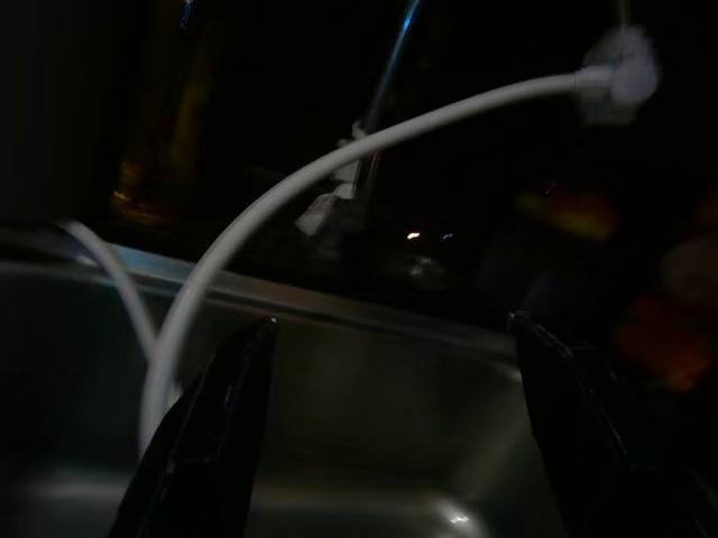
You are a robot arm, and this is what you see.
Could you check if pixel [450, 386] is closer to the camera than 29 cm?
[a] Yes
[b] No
b

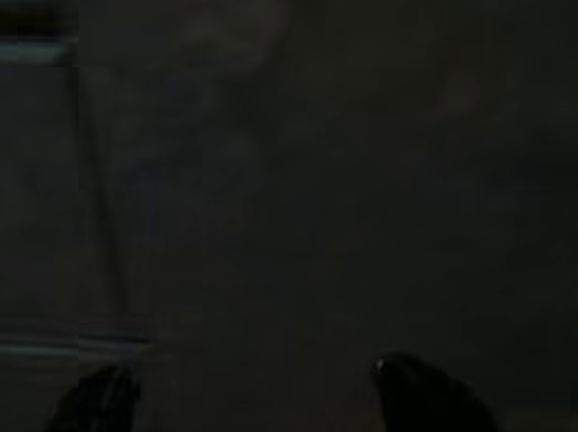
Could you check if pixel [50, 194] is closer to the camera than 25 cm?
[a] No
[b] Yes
a

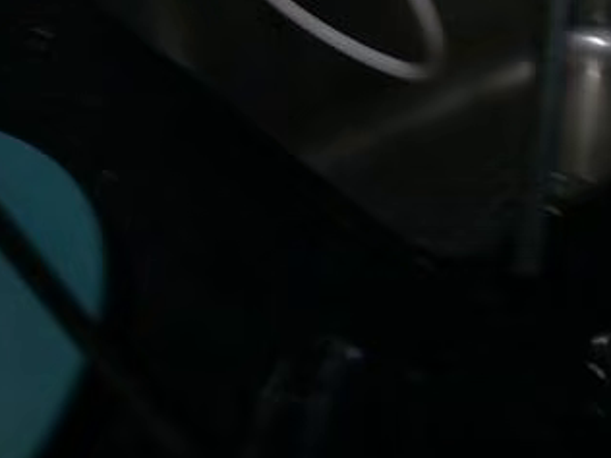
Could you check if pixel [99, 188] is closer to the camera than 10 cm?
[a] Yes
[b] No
b

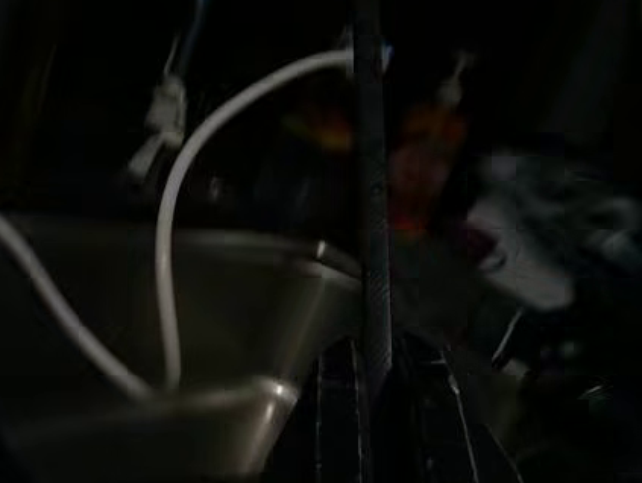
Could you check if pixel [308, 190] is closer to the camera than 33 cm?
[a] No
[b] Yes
a

